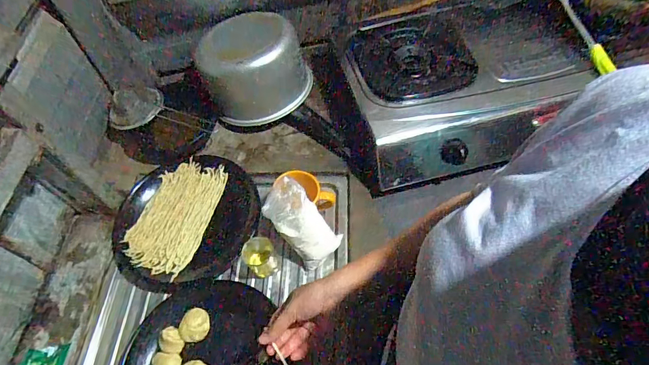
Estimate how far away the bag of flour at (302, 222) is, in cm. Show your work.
Edges: (273, 184), (331, 253)
Real size ≈ 15.0 cm
Apparent size = sqrt((331 - 273)^2 + (253 - 184)^2) = 90 px
Focal length ≈ 380 px
Distance from the camera = focal length * real size / apparent size = 380 * 15.0 / 90 = 63.3 cm
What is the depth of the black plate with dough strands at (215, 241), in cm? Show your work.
Edges: (113, 223), (258, 223)
Real size ≈ 26.3 cm
Apparent size = 258 - 113 = 145 px
Distance from the camera = focal length * real size / apparent size = 380 * 26.3 / 145 = 68.9 cm
